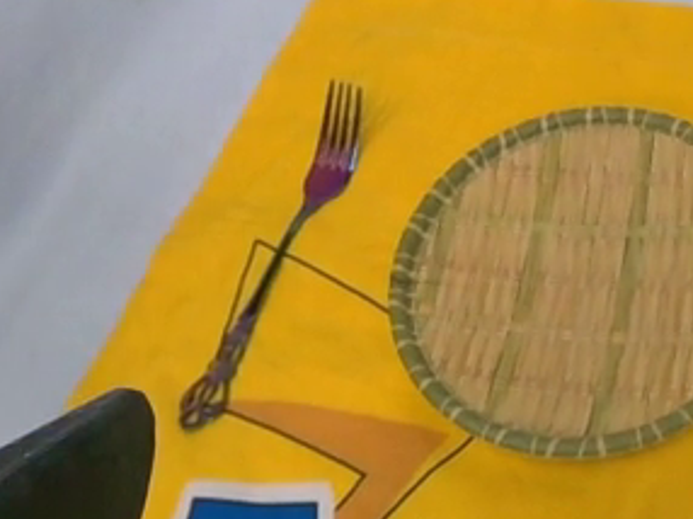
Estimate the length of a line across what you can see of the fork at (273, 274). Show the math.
Physical size ≈ 20.6 cm
Endpoints: (200, 428), (360, 91)
Size in pixels = sqrt((360 - 200)^2 + (428 - 91)^2) = 373 px
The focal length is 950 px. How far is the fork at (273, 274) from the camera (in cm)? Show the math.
Depth = focal length * physical size / size in pixels = 950 * 20.6 / 373 = 52.5 cm
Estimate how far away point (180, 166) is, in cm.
56.0
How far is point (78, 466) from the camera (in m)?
0.120
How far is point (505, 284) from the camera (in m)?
0.446
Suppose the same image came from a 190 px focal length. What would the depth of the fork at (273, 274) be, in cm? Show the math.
Depth = focal length * physical size / size in pixels = 190 * 20.6 / 373 = 10.5 cm
